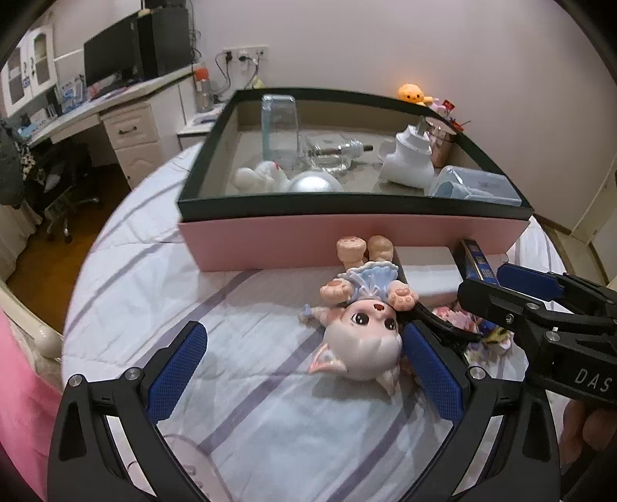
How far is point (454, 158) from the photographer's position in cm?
23.9

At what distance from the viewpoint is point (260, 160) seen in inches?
9.04

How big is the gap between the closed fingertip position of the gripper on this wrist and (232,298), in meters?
0.04

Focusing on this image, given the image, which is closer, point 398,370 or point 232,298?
point 398,370

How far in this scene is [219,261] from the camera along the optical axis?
0.14 metres

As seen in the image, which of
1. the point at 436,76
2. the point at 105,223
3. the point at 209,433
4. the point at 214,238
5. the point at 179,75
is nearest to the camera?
the point at 209,433

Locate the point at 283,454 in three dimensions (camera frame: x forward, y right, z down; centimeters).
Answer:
(8.5, -0.9, 9.7)

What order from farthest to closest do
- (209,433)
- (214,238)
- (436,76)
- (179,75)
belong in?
(436,76), (179,75), (214,238), (209,433)

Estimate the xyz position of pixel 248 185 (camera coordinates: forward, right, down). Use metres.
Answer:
(0.130, -0.031, -0.039)

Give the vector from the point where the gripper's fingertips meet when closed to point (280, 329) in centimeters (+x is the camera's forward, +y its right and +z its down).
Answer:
(-0.2, -1.2, 0.7)

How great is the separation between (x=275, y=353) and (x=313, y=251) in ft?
0.21

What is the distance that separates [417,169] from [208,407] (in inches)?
9.40

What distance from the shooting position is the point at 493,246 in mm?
165

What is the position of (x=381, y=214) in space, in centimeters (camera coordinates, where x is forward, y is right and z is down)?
(12.6, 4.4, -2.2)

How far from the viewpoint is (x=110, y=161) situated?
138.0 cm

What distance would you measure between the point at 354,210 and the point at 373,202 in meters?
0.01

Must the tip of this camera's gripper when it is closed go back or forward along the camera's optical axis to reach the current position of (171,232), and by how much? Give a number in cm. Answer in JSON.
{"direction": "forward", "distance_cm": 3.6}

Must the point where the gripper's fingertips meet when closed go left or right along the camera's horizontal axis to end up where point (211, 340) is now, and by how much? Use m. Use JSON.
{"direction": "left", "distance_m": 0.051}

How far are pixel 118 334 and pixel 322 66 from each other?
1.33 metres

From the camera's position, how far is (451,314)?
120mm

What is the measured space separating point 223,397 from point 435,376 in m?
0.10

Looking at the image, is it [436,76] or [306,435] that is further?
[436,76]

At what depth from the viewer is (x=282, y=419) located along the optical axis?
9.7 cm

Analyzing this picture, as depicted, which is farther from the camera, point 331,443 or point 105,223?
point 105,223

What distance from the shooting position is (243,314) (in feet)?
0.43

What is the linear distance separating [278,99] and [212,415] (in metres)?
0.23

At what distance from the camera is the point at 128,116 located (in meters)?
0.66
